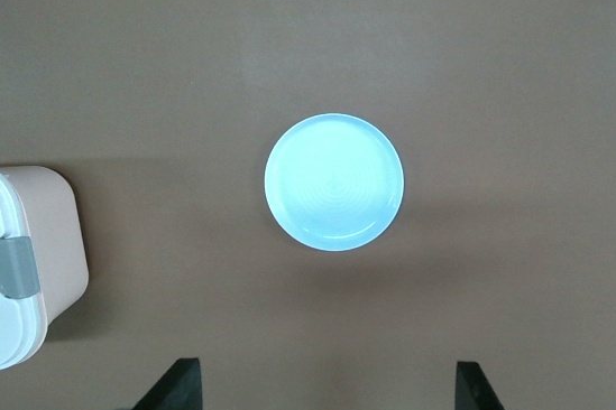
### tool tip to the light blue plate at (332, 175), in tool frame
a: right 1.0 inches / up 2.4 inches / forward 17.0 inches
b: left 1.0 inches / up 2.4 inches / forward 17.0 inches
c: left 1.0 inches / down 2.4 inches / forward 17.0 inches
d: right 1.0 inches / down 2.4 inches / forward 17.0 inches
b

